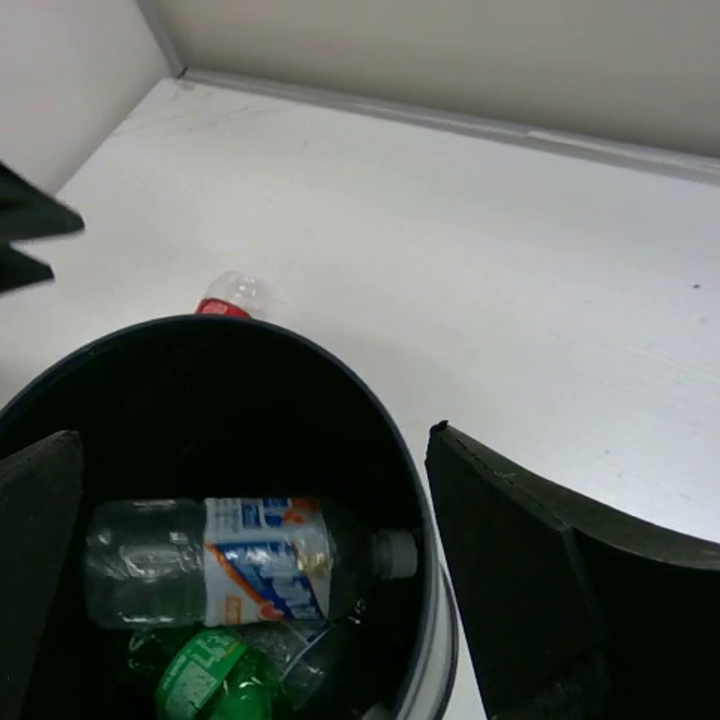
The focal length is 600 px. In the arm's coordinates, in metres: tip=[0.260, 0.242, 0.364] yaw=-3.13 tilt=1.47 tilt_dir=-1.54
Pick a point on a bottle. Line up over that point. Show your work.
Bottle: pixel (222, 561)
Going straight down, the gripper lands at: (375, 619)
Error right in the image ≈ -0.076 m
Error up in the image ≈ 0.025 m
Image right, in the arm's axes = (cos(yaw), sin(yaw)) = (cos(-3.13), sin(-3.13)) = (-1.000, -0.012)
Image up, in the arm's axes = (-sin(yaw), cos(yaw)) = (0.012, -1.000)
Move = error right × image right + error up × image up = -0.076 × (-1.000, -0.012) + 0.025 × (0.012, -1.000) = (0.076, -0.024) m
Target = tip + move = (0.260, 0.242) + (0.076, -0.024) = (0.336, 0.218) m
Length of the move = √(0.076² + (-0.024)²) = 0.080 m
Lined up before the move (within 0.02 m)? 0.080 ≥ 0.02, so no
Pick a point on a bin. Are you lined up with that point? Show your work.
Bin: pixel (192, 405)
Going straight down, the gripper lands at: (375, 619)
Error right in the image ≈ -0.081 m
Error up in the image ≈ 0.101 m
Image right, in the arm's axes = (cos(yaw), sin(yaw)) = (cos(-3.13), sin(-3.13)) = (-1.000, -0.012)
Image up, in the arm's axes = (-sin(yaw), cos(yaw)) = (0.012, -1.000)
Move = error right × image right + error up × image up = -0.081 × (-1.000, -0.012) + 0.101 × (0.012, -1.000) = (0.082, -0.100) m
Target = tip + move = (0.260, 0.242) + (0.082, -0.100) = (0.342, 0.142) m
Length of the move = √(0.082² + (-0.100)²) = 0.129 m
Lined up (within 0.02 m)? 0.129 ≥ 0.02, so no
